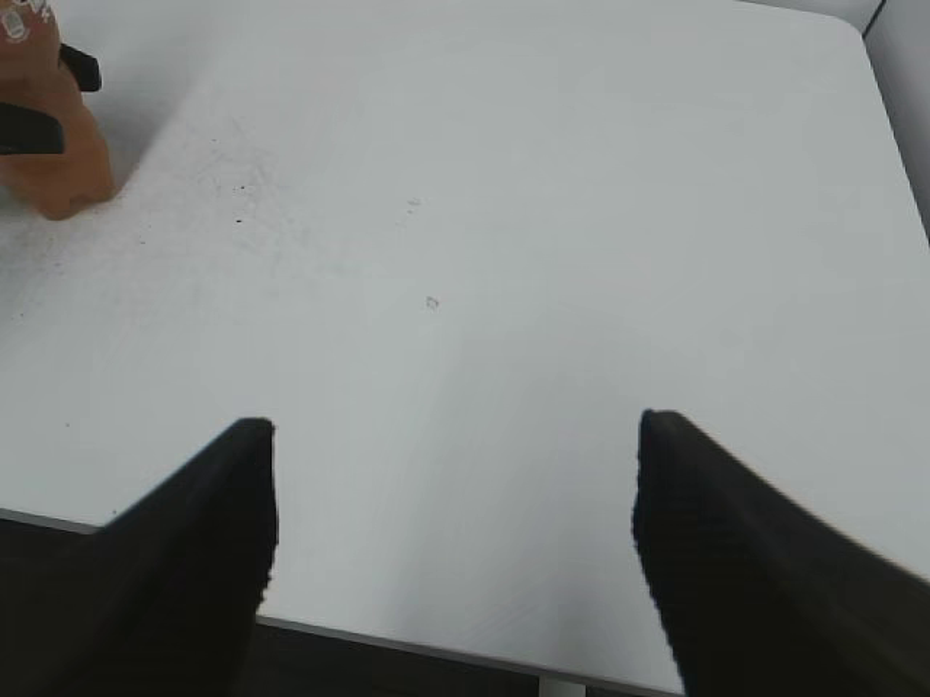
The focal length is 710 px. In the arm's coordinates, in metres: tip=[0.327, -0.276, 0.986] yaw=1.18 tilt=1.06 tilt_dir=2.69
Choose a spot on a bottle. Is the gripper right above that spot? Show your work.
Bottle: at (76, 170)
Spot straight below the gripper: below the picture
Offset right in the picture ≈ -0.196 m
Offset up in the picture ≈ 0.268 m
Picture right, in the arm's axes = (cos(yaw), sin(yaw)) = (cos(1.18), sin(1.18)) = (0.381, 0.925)
Picture up, in the arm's axes = (-sin(yaw), cos(yaw)) = (-0.925, 0.381)
Move = offset right × picture right + offset up × picture up = -0.196 × (0.381, 0.925) + 0.268 × (-0.925, 0.381) = (-0.323, -0.079) m
Target = tip + move = (0.327, -0.276) + (-0.323, -0.079) = (0.004, -0.355) m
Distance to move = √((-0.323)² + (-0.079)²) = 0.333 m
Lined up (within 0.02 m)? 0.333 ≥ 0.02, so no
